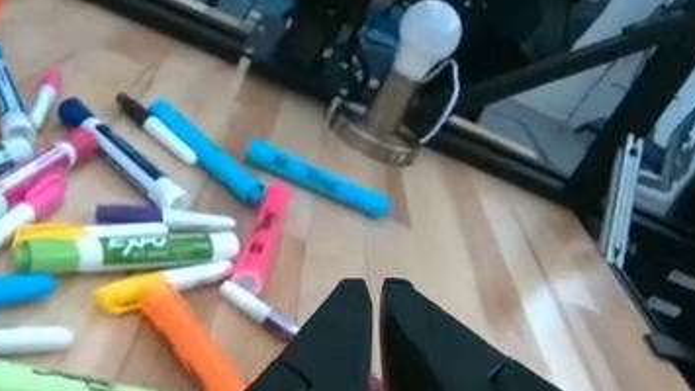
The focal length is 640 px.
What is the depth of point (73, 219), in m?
0.34
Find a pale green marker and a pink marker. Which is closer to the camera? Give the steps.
Pale green marker: pixel (87, 255), depth ≈ 30.7 cm
Pink marker: pixel (251, 270), depth ≈ 35.0 cm
Comparison: 30.7 < 35.0
Closer to the camera: pale green marker
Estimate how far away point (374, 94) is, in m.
0.63
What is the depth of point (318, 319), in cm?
8.9
